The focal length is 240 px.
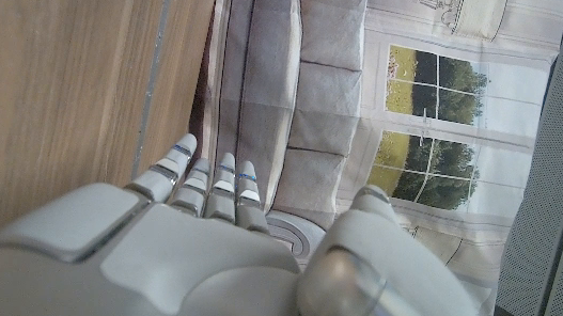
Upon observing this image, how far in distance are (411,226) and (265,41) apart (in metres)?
0.583

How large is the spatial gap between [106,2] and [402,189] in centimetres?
65.0

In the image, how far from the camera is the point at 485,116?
63.0 centimetres

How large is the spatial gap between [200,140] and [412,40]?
56.4 centimetres

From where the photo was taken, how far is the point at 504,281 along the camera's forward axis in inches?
51.74

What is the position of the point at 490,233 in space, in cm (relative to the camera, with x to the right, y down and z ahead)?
(55.8, 18.8, 67.7)

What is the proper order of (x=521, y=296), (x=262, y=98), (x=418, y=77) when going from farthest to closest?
(x=521, y=296) → (x=418, y=77) → (x=262, y=98)

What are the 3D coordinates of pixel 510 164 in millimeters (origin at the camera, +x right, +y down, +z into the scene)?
(578, 17, 651)

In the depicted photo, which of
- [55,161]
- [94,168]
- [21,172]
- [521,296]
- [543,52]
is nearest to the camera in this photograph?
[21,172]

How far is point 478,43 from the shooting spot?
2.117 feet

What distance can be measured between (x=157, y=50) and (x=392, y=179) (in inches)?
22.25

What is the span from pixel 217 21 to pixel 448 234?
757 mm

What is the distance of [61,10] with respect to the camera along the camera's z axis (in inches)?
5.18

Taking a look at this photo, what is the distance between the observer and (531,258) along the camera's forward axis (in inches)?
47.47

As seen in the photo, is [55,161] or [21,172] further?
[55,161]

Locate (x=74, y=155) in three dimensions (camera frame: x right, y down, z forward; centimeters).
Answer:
(-15.6, -0.2, 16.7)

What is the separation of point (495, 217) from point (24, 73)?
915mm

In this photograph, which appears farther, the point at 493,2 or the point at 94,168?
the point at 493,2

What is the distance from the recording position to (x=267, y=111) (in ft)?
1.818

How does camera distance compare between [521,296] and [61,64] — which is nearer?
[61,64]

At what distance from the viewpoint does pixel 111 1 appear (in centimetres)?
17.4

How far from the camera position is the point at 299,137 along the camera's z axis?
584 millimetres

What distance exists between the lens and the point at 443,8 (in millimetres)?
625
